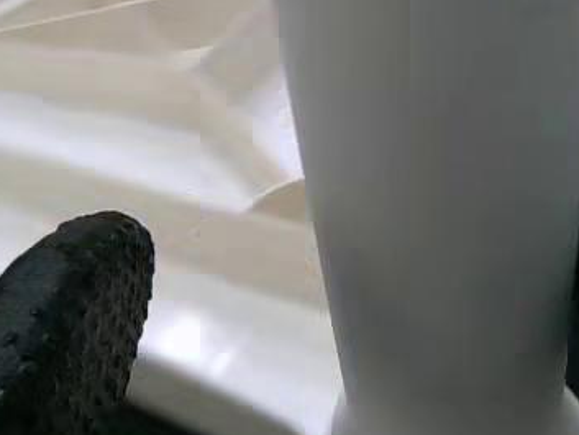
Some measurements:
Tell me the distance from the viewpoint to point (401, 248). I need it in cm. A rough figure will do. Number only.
8

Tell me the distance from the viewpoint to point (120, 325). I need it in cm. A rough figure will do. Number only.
9

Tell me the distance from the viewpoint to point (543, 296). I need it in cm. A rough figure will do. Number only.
8

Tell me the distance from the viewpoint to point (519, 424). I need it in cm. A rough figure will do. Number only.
9

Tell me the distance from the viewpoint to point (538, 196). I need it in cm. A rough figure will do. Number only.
7

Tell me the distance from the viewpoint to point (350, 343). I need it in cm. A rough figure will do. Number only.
9

